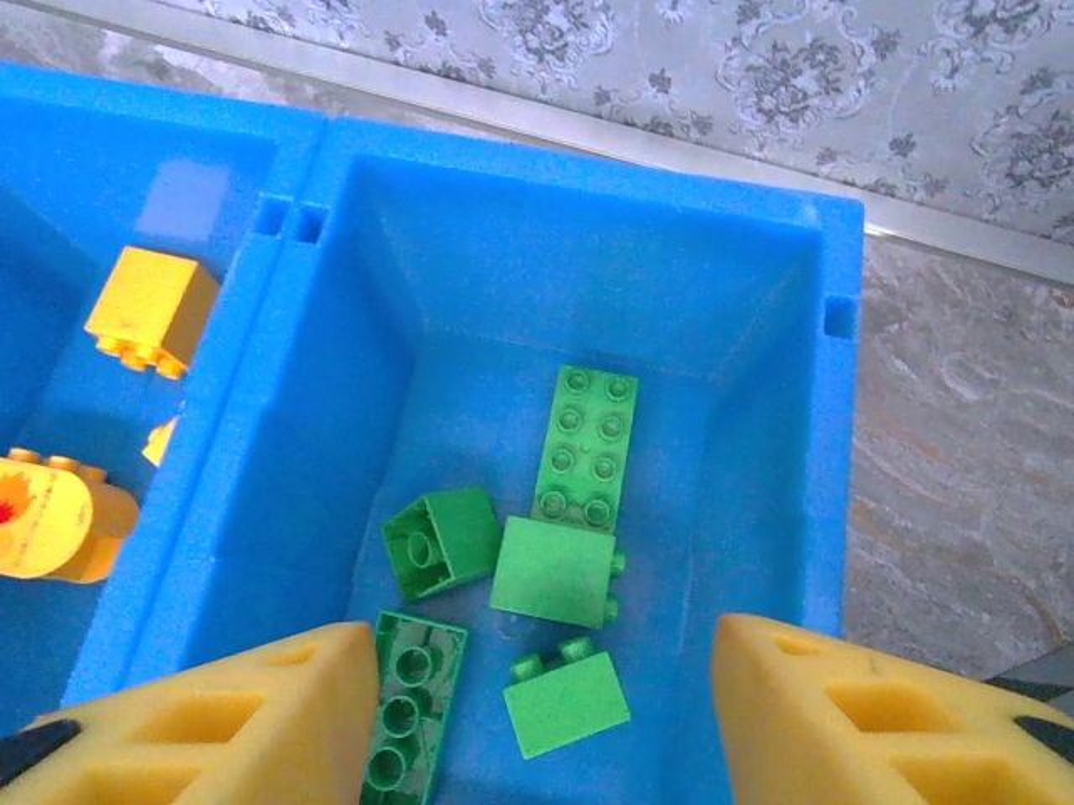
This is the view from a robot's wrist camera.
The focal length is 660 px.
**With the camera looking straight north, which compass direction, west or east, leads from the green lego at <442, 540> toward the orange-yellow brick at <155, 302>? Return JSON.**
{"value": "west"}

**To group a napkin with the orange-yellow brick at <155, 302>, which side of the photo, right or left, should it be placed on? Return JSON.**
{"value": "left"}

